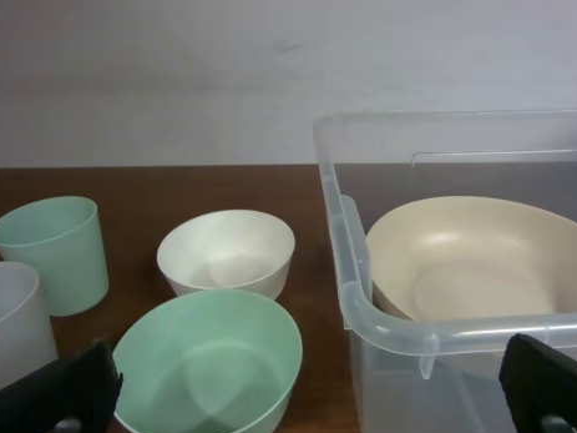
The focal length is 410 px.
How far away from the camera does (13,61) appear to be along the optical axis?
1.946ft

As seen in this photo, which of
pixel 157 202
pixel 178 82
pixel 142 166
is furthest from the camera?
pixel 142 166

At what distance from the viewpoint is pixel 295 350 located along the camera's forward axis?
10.40 inches

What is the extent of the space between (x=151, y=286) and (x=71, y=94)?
378 millimetres

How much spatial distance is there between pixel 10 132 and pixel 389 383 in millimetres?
692

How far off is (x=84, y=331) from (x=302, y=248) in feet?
0.698

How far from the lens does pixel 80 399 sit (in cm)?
8.3

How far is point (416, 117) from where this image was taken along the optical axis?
14.64 inches

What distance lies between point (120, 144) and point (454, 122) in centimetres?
49.7

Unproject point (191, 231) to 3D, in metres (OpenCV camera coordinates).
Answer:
(-0.091, 0.014, 0.390)

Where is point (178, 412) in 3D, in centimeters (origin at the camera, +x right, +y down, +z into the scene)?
(-7.2, 12.9, 27.1)

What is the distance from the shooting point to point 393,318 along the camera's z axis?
0.156 m

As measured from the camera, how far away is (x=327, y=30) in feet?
1.763

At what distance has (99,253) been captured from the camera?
0.357 metres

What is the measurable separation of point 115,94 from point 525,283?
0.581 metres

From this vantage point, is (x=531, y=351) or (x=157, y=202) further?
(x=157, y=202)

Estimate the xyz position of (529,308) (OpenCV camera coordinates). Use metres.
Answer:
(0.202, 0.078, 0.326)

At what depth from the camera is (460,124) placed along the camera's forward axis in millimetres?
374

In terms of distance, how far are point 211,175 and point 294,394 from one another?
0.396 metres

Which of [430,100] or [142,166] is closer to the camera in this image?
[430,100]

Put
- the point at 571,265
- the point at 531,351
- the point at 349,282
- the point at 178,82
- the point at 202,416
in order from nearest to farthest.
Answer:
the point at 531,351
the point at 349,282
the point at 202,416
the point at 571,265
the point at 178,82

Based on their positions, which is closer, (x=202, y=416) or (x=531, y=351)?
(x=531, y=351)

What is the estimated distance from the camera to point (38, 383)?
73mm
